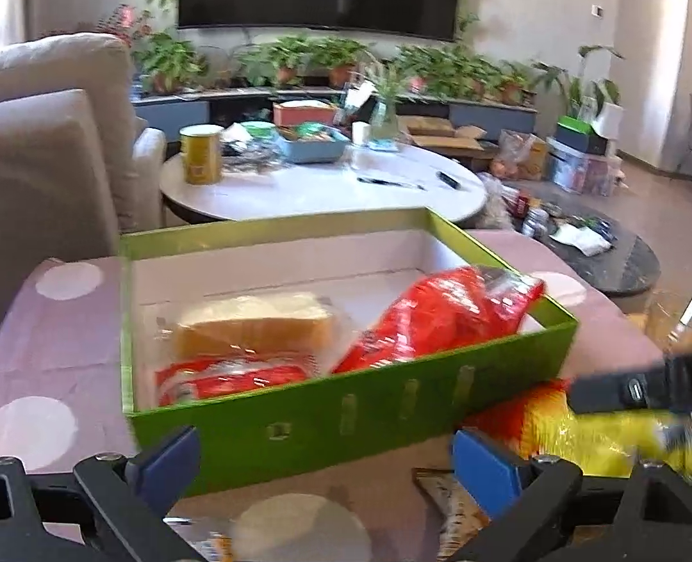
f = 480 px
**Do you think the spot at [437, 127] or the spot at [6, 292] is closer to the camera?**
spot at [6, 292]

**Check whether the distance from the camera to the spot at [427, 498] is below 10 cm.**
No

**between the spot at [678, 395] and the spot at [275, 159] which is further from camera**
spot at [275, 159]

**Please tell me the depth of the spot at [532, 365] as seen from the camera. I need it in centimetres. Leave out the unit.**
28.7

